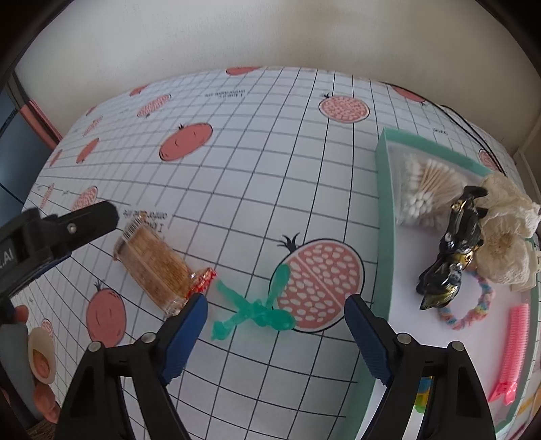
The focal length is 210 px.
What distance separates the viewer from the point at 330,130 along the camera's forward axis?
0.196 meters

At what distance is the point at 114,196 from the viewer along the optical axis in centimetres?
19.6

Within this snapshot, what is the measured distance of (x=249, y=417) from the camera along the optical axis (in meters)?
0.107

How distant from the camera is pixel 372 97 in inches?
8.74

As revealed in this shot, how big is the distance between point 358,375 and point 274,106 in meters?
0.287

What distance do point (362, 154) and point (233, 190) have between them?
129 mm

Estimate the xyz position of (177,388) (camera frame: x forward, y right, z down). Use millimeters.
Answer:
(118, -75, 115)

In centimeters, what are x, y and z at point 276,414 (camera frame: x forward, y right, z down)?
(10.7, 0.1, 12.2)

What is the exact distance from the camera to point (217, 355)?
0.418ft

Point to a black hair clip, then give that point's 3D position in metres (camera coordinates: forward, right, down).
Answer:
[453,250], at (0.103, 0.122, 0.008)

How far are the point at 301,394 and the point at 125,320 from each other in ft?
0.516

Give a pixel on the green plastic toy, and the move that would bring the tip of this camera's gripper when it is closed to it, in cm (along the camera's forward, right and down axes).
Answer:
(254, 310), offset (0.6, -1.5, 1.1)

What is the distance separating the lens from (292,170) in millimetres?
179

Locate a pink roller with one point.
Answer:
(514, 352)

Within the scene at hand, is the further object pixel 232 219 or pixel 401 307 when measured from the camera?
pixel 232 219

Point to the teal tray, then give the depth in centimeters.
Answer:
(385, 237), 13.1 centimeters

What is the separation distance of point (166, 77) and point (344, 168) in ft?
1.771

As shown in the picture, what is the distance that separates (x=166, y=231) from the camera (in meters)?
0.168

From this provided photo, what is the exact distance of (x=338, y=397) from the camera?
0.108 meters

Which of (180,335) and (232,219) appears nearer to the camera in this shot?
(180,335)

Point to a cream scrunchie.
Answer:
[503,233]

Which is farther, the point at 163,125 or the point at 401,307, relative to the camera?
the point at 163,125
